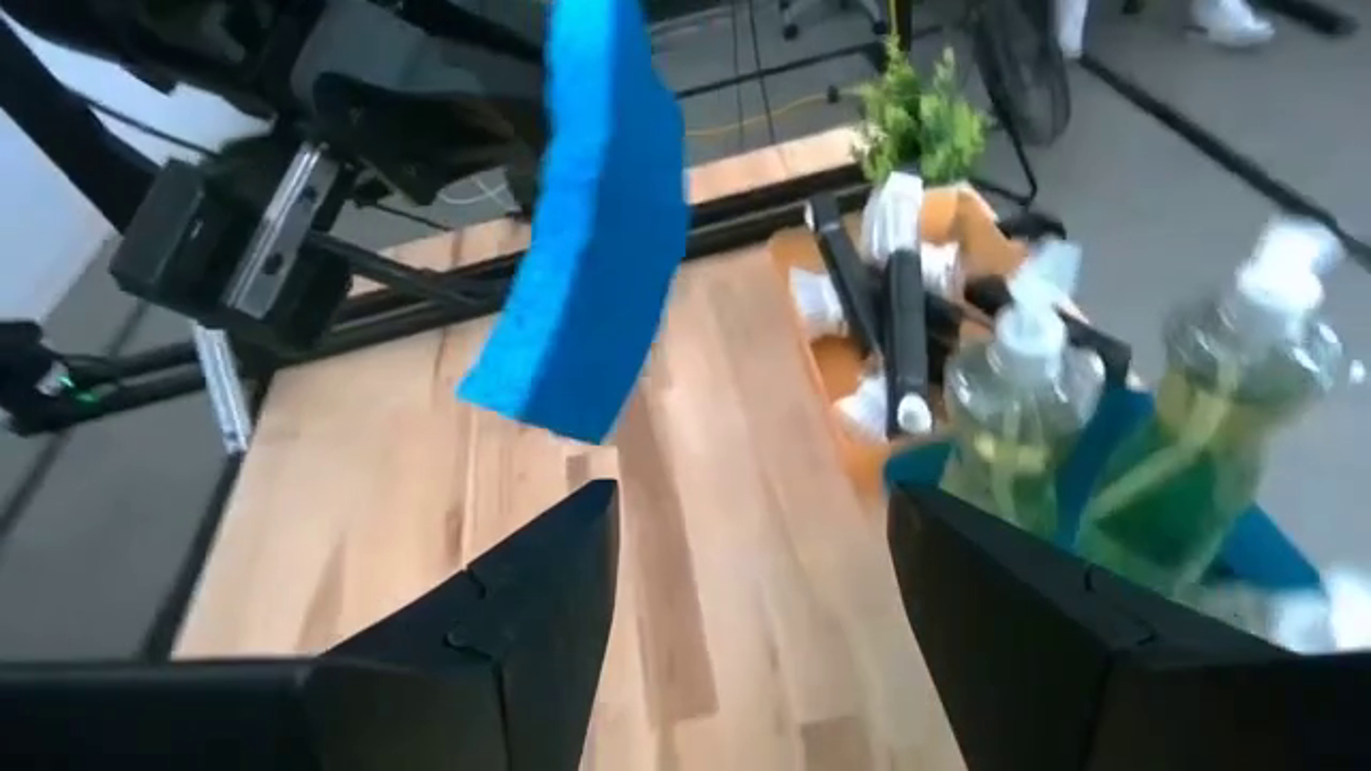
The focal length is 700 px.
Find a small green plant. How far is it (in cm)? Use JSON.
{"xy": [922, 127], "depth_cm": 59.9}
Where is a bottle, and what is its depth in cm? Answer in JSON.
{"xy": [1020, 384], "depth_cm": 29.0}
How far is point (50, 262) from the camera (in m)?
2.843
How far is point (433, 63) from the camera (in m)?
0.171
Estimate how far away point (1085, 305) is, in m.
1.741
